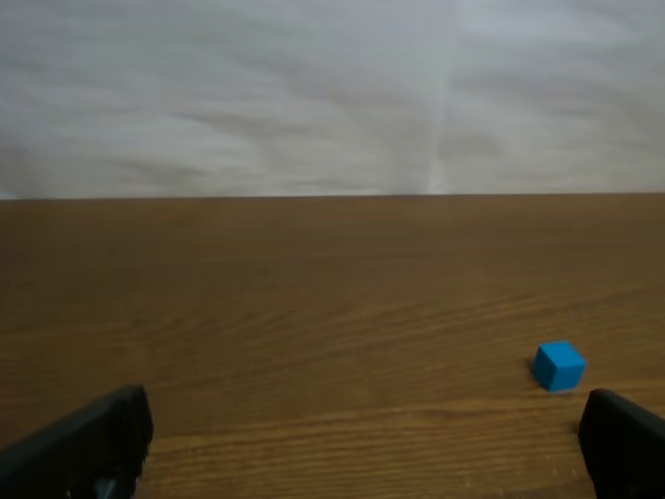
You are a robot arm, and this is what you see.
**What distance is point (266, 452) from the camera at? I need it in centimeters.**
28.9 centimeters.

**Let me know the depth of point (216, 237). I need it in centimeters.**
52.4 centimeters.

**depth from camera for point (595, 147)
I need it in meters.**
0.664 meters.

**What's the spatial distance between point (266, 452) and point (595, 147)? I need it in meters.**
0.650 meters.

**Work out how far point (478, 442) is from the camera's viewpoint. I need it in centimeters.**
29.8 centimeters.

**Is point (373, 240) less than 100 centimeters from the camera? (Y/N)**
Y.

